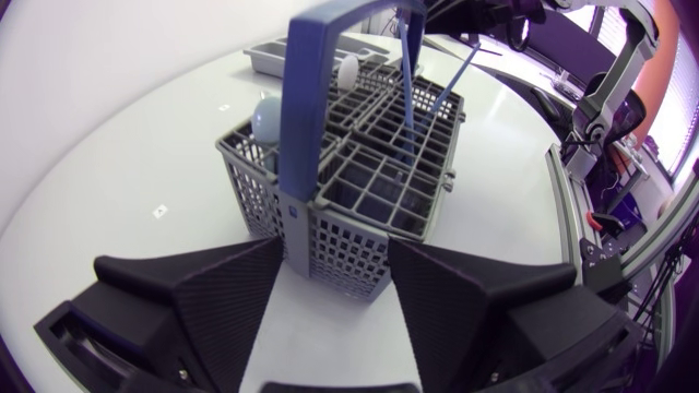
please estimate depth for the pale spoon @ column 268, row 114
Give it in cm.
Around 14.5 cm
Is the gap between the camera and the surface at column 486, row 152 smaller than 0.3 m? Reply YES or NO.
NO
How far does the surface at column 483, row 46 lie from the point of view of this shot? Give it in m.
Around 1.160 m
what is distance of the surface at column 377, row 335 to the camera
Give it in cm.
Around 18.1 cm
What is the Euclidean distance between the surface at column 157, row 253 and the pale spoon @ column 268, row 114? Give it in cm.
Around 20.1 cm
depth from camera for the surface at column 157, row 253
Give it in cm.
Around 20.3 cm
